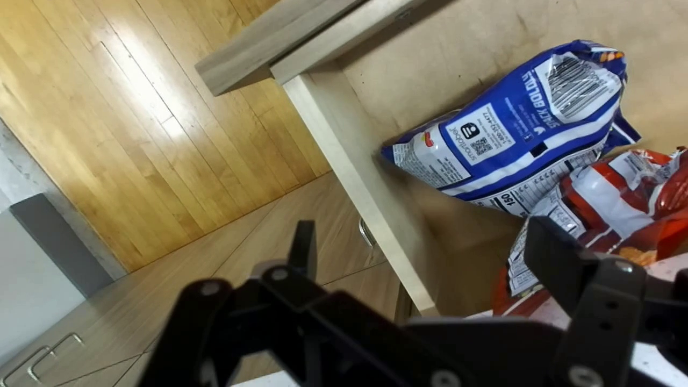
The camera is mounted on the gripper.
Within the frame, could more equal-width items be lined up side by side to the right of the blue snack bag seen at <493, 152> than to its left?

No.

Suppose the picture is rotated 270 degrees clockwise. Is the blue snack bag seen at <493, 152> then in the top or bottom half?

Top.

